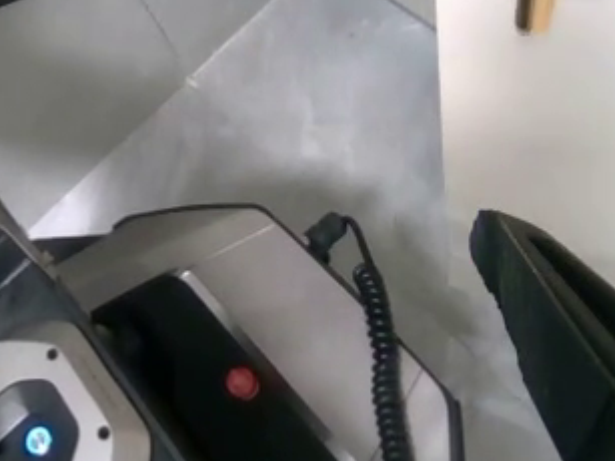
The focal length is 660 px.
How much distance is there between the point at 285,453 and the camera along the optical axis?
1.797 feet

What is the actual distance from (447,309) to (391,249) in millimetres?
96

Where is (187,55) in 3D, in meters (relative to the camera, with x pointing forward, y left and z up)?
(0.924, 0.171, 0.249)

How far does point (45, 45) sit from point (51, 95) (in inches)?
3.26

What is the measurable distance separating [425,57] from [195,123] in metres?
0.324

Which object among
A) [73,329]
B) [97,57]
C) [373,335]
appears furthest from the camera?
[97,57]

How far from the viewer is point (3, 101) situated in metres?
0.779

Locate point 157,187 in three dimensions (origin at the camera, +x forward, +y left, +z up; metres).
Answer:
(0.950, 0.222, 0.064)

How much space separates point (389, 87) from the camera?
2.892ft

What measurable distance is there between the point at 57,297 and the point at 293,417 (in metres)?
0.237

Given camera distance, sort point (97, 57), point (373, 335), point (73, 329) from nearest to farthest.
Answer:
point (73, 329), point (373, 335), point (97, 57)

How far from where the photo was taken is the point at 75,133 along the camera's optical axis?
0.904 m

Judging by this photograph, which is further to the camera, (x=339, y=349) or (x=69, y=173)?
(x=69, y=173)

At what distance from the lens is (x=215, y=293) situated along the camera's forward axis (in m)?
0.595

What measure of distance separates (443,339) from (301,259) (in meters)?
0.257

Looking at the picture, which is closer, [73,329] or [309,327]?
[73,329]

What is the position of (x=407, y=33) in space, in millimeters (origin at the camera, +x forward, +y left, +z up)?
(897, -124, 256)

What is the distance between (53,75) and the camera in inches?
31.51

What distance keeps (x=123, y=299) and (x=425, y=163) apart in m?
0.414

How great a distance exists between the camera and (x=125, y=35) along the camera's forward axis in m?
0.829

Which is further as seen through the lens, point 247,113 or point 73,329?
point 247,113

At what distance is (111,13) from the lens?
78.9 cm

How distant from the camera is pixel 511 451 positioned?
717mm
